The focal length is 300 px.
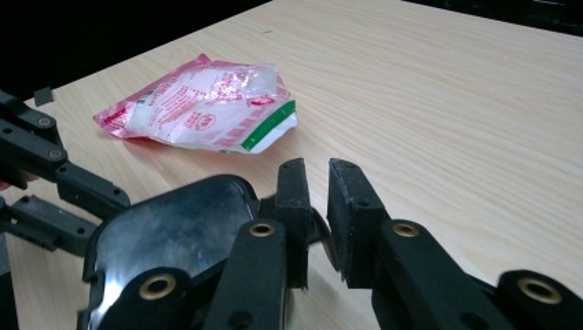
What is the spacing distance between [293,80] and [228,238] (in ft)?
0.919

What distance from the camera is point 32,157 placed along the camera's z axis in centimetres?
14.5

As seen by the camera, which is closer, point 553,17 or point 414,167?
point 414,167

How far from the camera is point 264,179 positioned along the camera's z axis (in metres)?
0.254

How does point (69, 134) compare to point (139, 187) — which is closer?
point (139, 187)

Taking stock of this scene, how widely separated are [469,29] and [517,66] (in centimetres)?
10.5

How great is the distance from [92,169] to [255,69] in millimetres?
185

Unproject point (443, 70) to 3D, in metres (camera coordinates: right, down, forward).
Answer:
(0.175, -0.108, 0.340)

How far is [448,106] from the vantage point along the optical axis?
0.295 m

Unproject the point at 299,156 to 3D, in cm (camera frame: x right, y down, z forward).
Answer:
(0.7, -0.8, 27.0)

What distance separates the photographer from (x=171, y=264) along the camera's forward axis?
0.336 feet

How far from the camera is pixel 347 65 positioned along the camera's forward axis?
0.372m

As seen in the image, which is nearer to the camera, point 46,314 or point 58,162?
point 58,162

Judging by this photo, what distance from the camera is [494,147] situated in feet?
0.825

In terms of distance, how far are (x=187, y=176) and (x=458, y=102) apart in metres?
0.272

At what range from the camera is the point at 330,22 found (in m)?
0.468

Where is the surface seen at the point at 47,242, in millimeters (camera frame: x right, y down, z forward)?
(-106, 34, 129)

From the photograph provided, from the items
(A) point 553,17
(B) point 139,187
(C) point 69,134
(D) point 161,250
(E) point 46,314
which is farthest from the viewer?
(A) point 553,17

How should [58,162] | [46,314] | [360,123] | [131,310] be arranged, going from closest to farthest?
[131,310] → [58,162] → [46,314] → [360,123]

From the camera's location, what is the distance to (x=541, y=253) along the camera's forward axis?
0.611 ft

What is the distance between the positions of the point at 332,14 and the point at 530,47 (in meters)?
0.279

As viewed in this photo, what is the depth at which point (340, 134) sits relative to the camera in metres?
0.284

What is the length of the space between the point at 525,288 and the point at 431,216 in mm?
168
